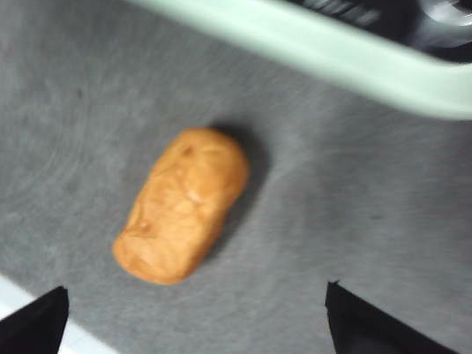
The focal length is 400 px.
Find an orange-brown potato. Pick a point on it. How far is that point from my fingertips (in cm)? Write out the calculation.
Where the fingertips would meet: at (200, 298), depth ~ 12.3 cm
Orange-brown potato: at (196, 179), depth ~ 19.8 cm
Ahead = object depth - fingertip depth = 19.8 - 12.3 = 7.5 cm
Right of the fingertips ~ -0.1 cm
Down from the fingertips ~ -4.1 cm
Straight-line distance = sqrt(ahead**2 + right**2 + down**2) = sqrt(7.5**2 + (-0.1)**2 + (-4.1)**2) = 8.5 cm
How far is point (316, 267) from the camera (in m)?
0.227
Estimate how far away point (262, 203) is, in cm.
23.6
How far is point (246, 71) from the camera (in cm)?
23.9
